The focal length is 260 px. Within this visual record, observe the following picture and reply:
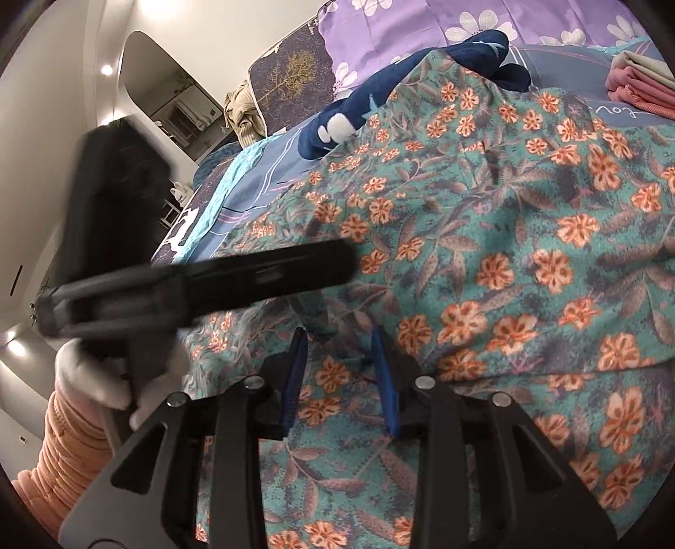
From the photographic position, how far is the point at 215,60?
113.4 cm

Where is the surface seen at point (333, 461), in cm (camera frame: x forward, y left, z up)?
(7.8, 0.2, -7.4)

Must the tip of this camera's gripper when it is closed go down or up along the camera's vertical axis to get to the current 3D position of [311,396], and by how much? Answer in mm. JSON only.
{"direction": "down", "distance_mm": 25}

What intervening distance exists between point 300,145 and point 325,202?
0.860ft

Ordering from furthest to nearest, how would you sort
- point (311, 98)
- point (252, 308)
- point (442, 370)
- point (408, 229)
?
point (311, 98), point (252, 308), point (408, 229), point (442, 370)

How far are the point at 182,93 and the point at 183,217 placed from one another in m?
3.519

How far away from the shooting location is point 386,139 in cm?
23.2

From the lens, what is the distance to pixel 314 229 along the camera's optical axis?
20.7cm

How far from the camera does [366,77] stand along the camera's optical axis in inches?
28.87

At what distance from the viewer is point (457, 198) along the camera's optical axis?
5.36 inches

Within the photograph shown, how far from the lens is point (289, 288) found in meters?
0.095

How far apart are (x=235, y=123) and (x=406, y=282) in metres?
1.485

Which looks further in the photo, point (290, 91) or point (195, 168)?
point (195, 168)

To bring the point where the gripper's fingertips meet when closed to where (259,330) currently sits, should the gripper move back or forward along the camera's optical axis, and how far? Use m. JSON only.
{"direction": "forward", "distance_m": 0.039}

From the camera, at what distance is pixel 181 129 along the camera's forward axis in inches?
114.98

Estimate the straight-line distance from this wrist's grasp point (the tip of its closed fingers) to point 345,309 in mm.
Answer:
15

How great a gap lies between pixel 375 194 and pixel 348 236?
38 mm

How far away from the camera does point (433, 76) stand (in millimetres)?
162

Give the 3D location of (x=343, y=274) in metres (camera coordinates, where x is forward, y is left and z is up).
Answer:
(0.103, -0.002, -0.003)

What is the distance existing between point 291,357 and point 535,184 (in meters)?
0.146

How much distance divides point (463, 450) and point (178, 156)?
348.2 cm

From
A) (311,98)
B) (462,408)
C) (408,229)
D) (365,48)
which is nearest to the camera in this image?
(462,408)

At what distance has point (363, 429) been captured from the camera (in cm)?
8.7

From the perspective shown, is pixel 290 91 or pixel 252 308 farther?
pixel 290 91

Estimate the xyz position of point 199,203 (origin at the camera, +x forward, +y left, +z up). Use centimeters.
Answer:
(79.4, 48.5, 22.2)

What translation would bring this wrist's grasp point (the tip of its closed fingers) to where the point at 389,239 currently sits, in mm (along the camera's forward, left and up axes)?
(18, -29, 52)

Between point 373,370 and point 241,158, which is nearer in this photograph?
point 373,370
